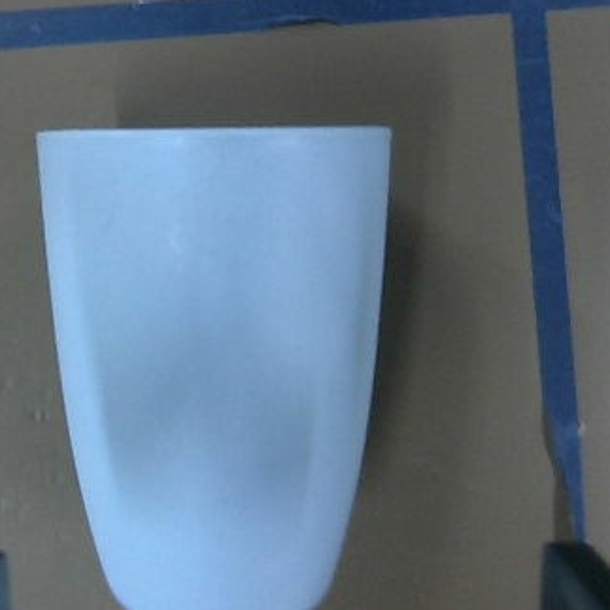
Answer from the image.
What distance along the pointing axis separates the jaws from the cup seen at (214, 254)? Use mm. It's 28mm.
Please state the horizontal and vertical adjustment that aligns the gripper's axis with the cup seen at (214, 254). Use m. The sideways and vertical offset from the gripper's axis to the cup seen at (214, 254) is 0.010m to the left and 0.055m up.
